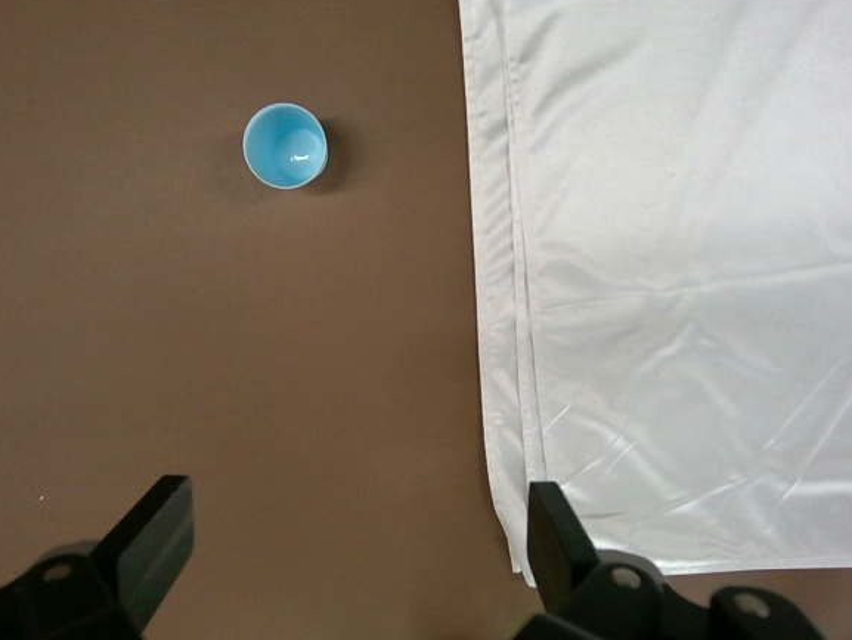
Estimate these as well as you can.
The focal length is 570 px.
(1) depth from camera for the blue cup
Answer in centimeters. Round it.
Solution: Approximately 58 centimeters.
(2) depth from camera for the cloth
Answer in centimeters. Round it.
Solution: Approximately 58 centimeters.
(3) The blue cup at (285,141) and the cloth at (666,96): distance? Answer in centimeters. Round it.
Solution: Approximately 39 centimeters.
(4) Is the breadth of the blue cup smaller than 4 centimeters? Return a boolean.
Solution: False
